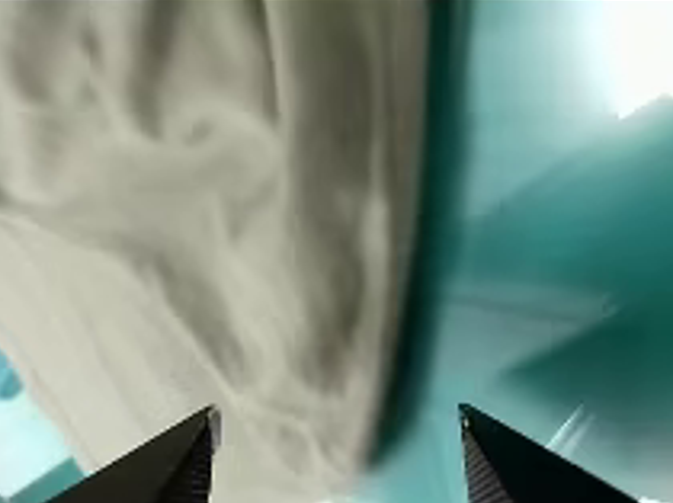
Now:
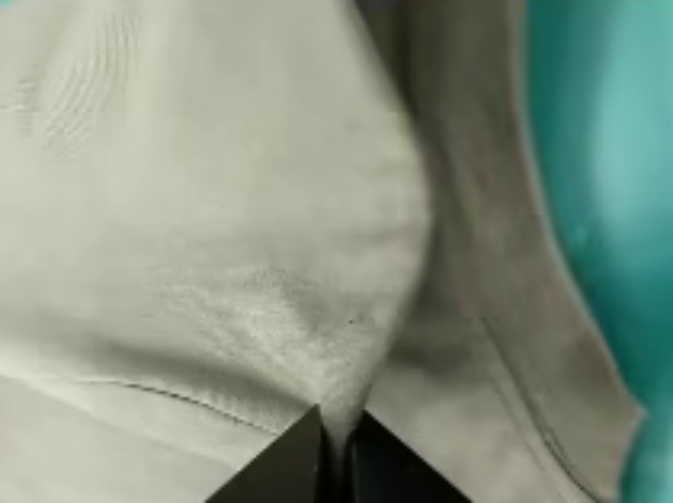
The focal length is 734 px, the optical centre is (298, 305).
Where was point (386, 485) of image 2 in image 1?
on the gripper
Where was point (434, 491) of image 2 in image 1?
on the gripper
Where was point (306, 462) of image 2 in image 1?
on the gripper
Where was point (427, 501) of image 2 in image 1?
on the gripper
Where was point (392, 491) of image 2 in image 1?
on the gripper
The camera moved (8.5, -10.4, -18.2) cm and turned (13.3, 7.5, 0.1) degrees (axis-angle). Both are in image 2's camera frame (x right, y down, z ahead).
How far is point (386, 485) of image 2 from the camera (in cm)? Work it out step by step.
In image 1: it moves with the camera, so can't triangulate
Depth: about 14.4 cm
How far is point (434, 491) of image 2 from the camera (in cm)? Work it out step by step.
In image 1: it moves with the camera, so can't triangulate
Depth: about 14.0 cm
